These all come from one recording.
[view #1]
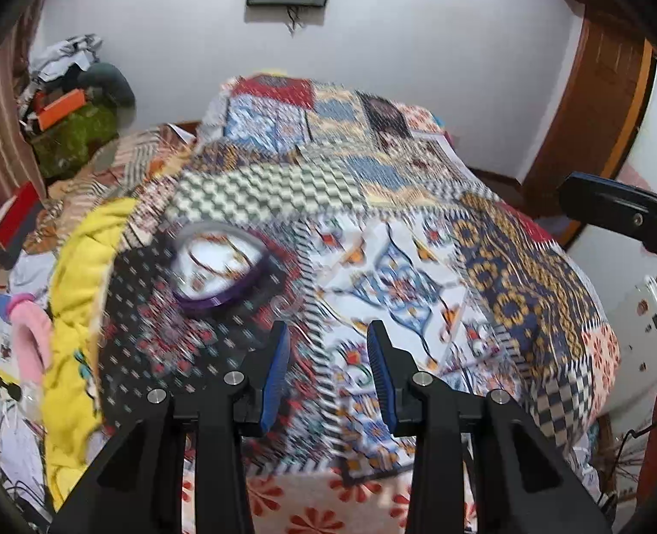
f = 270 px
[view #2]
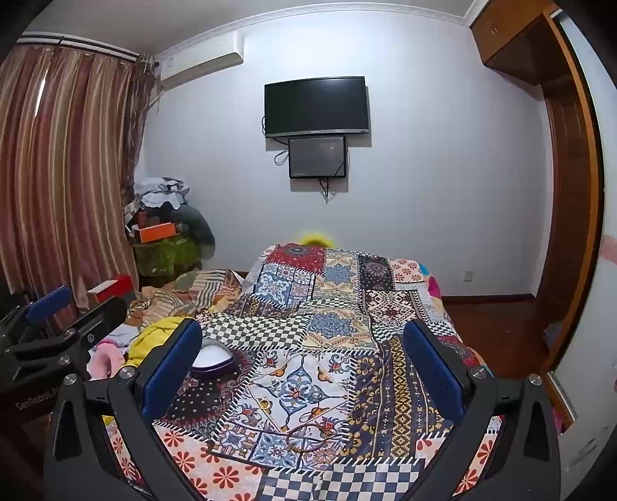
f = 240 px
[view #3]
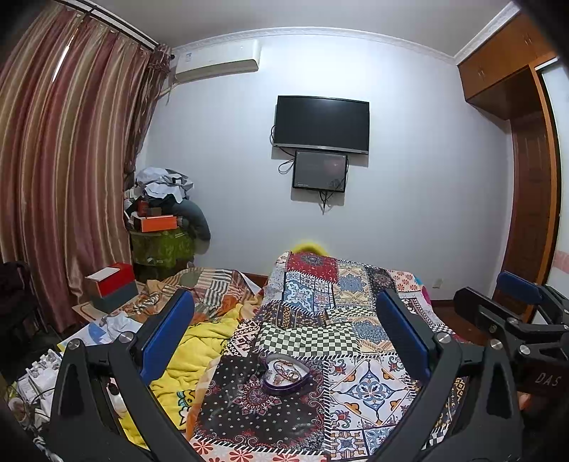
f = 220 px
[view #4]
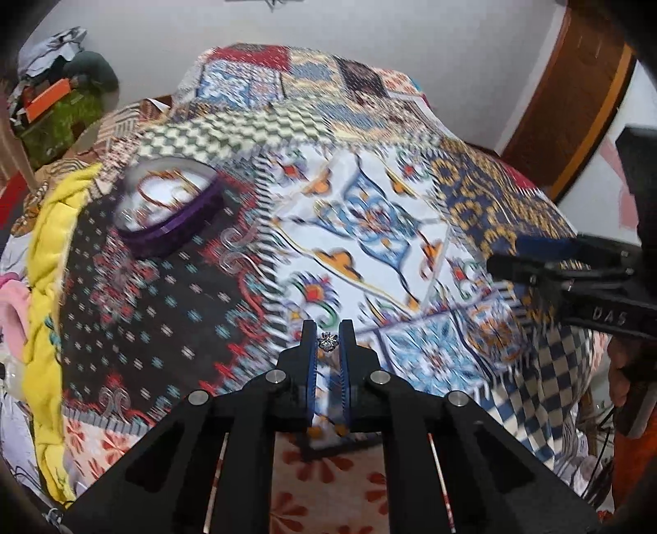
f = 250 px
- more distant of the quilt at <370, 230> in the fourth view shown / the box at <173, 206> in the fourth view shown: The quilt.
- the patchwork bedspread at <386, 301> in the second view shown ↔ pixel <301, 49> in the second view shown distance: 1840 millimeters.
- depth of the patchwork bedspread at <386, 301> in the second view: 802 millimeters.
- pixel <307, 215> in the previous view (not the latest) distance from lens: 1712 millimeters.
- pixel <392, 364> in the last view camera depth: 149 millimeters.
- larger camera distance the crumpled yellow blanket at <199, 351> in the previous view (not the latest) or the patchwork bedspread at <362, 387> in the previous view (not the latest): The crumpled yellow blanket.
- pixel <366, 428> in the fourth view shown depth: 65 millimeters.
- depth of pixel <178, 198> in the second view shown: 1643 millimeters.
